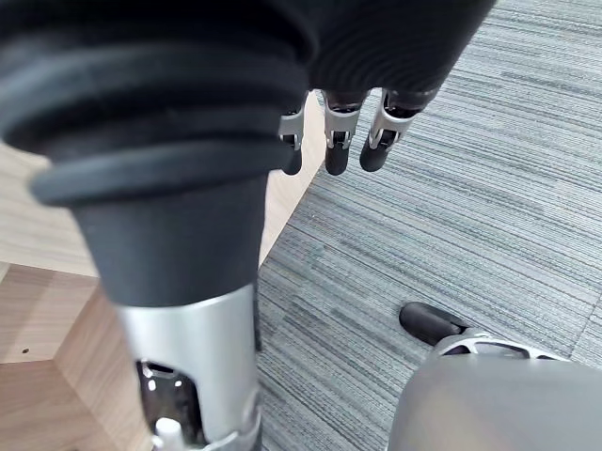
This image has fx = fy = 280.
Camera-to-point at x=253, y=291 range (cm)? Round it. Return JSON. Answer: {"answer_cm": 7}
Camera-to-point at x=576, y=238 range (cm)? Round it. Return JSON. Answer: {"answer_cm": 48}
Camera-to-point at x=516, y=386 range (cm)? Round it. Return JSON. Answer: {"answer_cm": 19}
